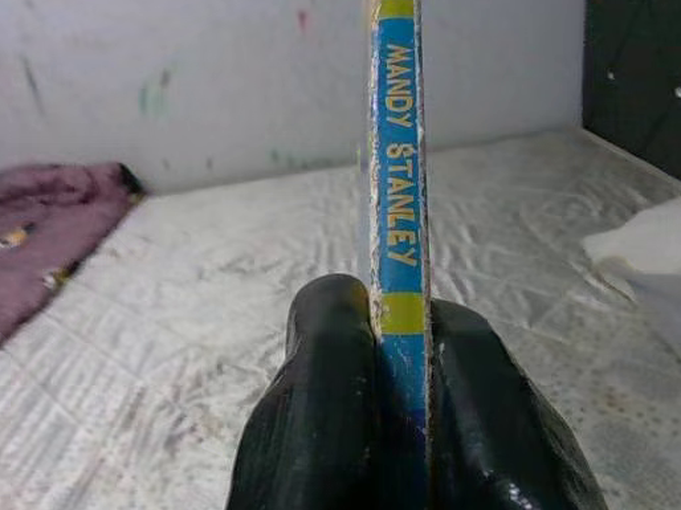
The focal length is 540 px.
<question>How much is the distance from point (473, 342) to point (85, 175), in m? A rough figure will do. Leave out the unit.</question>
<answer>1.53</answer>
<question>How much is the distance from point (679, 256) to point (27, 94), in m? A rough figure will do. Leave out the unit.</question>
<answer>1.50</answer>
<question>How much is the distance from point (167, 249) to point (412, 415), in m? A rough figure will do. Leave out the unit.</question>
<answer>1.15</answer>
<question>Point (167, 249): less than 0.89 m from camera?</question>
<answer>No.</answer>
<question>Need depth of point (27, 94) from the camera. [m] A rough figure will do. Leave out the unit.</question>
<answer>1.42</answer>
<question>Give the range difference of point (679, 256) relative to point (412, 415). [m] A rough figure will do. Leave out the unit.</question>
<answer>0.55</answer>
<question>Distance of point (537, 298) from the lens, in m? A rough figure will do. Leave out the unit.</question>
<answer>0.77</answer>
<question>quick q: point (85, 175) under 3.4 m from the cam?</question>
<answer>Yes.</answer>
